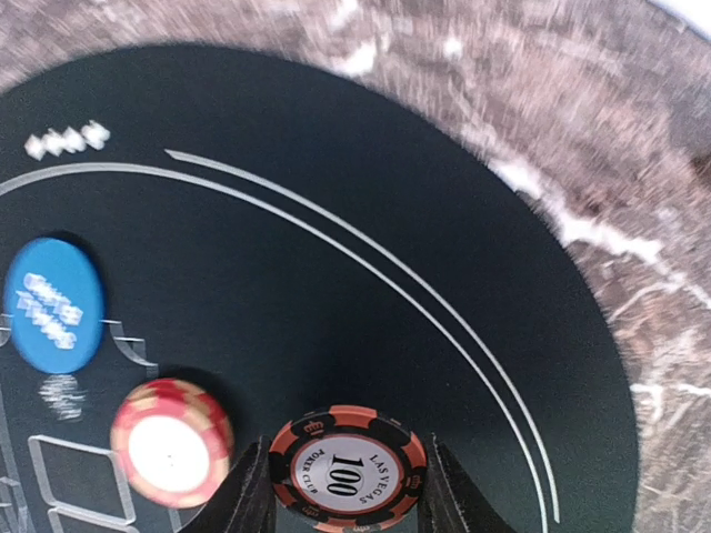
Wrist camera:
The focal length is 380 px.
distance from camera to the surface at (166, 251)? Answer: I'd say 4.6 inches.
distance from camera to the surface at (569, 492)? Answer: I'd say 4.6 inches.
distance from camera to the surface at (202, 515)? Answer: I'd say 2.2 inches.
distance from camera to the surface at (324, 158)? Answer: I'd say 4.7 inches.
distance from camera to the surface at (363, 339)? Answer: I'd say 4.6 inches.
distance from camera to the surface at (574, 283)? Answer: I'd say 4.7 inches.
